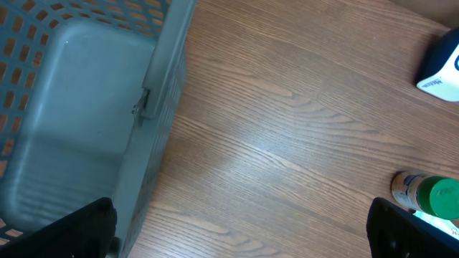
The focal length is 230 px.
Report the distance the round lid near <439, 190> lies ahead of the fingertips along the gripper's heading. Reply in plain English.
Counting only the direction the gripper points, the round lid near <439, 190> is ahead of the jaw tips by 0.215 m.
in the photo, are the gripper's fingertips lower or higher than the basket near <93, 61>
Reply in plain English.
In the photo, the gripper's fingertips appear lower than the basket near <93, 61>.
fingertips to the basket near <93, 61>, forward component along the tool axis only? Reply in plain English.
To be level with the basket near <93, 61>, the gripper must still advance 0.346 m.
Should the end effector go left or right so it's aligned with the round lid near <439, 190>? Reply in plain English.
Relative to the gripper, the round lid near <439, 190> is on the right.
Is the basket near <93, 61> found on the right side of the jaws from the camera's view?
no
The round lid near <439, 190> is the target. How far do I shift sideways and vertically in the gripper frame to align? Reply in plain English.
To center the round lid near <439, 190> on the tool axis, the gripper moves 0.330 m to the right and 0.175 m down.
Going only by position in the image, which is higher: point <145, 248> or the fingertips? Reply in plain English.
The fingertips are higher in the image.
